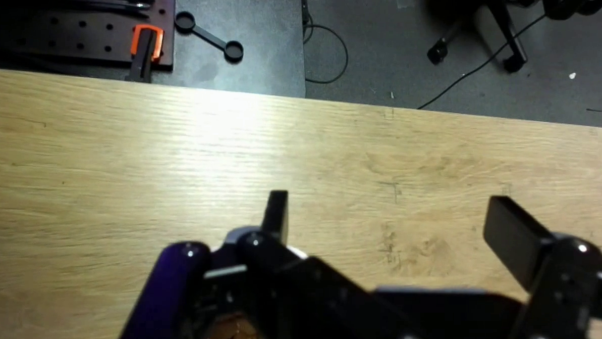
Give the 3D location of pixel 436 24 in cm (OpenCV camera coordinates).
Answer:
(51.5, -55.1, 140.0)

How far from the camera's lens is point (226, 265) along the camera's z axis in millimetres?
114

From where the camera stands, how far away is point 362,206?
0.317 m

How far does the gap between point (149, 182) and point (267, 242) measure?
191 mm

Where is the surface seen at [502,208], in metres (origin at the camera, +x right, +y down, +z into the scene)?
(0.080, 0.016, 0.146)

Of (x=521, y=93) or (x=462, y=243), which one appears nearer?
(x=462, y=243)

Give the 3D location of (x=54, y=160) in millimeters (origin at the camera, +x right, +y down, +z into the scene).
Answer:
(-173, -6, 265)

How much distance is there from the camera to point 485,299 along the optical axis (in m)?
0.095

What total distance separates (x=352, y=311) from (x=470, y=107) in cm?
141.2

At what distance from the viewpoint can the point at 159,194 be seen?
27.8cm

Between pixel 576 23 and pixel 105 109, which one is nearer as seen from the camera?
pixel 105 109

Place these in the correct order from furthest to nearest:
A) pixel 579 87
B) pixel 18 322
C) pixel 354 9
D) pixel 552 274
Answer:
pixel 579 87 > pixel 354 9 > pixel 18 322 > pixel 552 274

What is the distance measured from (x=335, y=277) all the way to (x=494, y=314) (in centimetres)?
3.9

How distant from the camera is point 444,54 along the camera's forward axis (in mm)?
1362

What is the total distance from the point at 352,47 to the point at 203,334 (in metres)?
1.289

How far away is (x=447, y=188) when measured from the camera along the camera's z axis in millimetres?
342

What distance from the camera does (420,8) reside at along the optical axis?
4.581ft

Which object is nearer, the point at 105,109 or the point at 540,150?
the point at 105,109

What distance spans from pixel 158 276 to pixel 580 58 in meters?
1.918

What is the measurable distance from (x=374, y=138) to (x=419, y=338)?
0.273m

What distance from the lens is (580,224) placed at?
0.375 metres

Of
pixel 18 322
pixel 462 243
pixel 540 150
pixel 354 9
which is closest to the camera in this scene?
pixel 18 322

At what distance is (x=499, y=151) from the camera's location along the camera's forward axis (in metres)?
0.367
